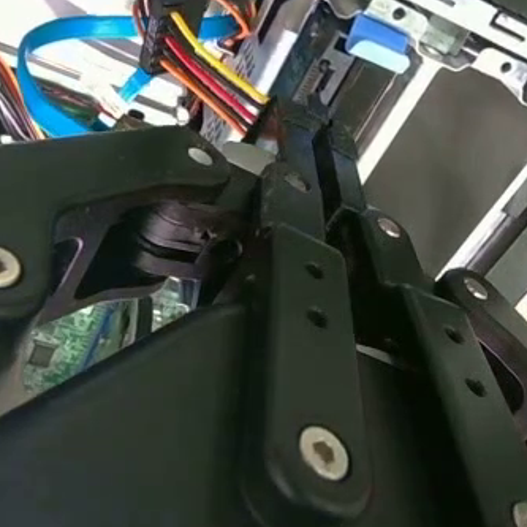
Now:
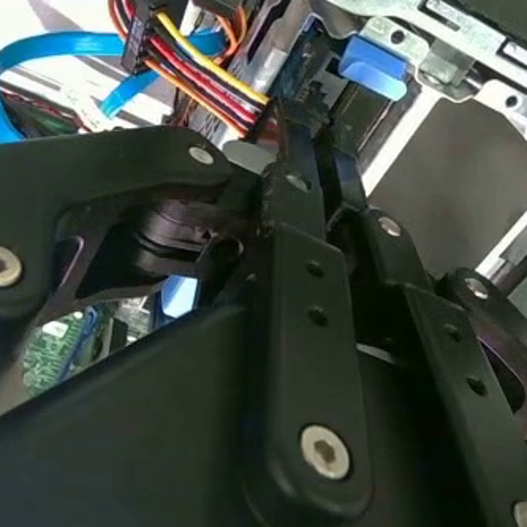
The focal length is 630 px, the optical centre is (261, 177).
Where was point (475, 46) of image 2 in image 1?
[470, 19]
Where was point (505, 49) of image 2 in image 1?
[497, 20]
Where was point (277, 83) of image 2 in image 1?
[287, 62]
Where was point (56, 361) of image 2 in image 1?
[85, 337]
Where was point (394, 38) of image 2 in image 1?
[396, 15]
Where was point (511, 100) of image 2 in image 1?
[506, 66]
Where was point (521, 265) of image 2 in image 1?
[521, 217]
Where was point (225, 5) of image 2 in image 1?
out of view
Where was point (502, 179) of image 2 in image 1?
[501, 140]
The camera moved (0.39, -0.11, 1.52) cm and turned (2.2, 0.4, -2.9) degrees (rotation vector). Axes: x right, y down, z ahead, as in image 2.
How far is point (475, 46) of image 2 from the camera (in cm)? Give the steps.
In image 1: (470, 19)
Lens distortion: small
Without the rotation = (470, 19) rotated by (-2.2, -0.4, 2.9) degrees = (470, 55)
Shift in y = 55 - 46 = 9 px, too small to triangulate
Estimated depth: about 14.2 cm
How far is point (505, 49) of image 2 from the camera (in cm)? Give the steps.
In image 1: (497, 20)
Lens distortion: small
Without the rotation = (497, 20) rotated by (-2.2, -0.4, 2.9) degrees = (497, 58)
Shift in y = 58 - 49 = 9 px, too small to triangulate
Estimated depth: about 14.2 cm
